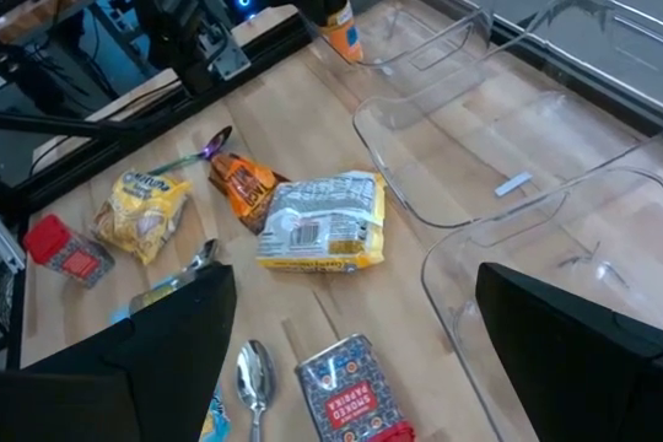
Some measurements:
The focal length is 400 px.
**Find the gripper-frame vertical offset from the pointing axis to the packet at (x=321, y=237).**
Down by 10.0 centimetres.

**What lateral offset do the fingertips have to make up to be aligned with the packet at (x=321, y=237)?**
Left by 1.8 centimetres.

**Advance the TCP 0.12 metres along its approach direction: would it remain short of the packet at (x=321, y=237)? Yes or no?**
Yes.

